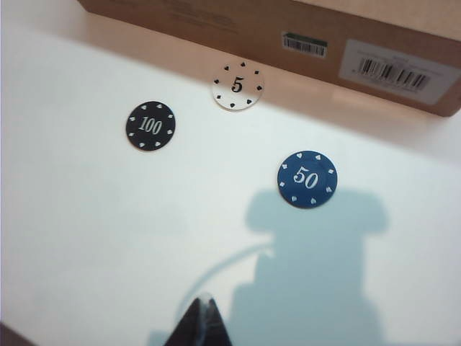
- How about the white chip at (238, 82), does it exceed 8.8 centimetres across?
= no
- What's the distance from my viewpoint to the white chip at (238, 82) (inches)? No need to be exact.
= 9
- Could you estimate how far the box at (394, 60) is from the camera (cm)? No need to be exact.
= 18
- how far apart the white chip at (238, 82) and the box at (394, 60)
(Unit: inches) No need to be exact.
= 4
